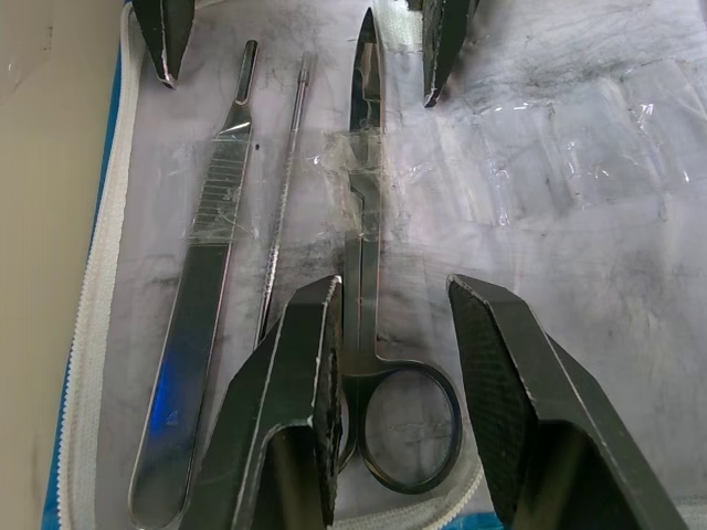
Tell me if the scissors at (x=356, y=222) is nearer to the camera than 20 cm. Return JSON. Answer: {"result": true}
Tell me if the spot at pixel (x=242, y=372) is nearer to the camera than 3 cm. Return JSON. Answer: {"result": false}
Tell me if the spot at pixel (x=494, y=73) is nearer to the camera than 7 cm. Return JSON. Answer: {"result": false}
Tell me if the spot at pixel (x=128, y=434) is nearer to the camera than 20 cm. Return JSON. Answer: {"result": true}
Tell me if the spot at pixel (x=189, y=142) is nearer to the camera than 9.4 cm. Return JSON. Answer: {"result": false}
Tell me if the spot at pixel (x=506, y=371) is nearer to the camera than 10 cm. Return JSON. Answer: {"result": true}
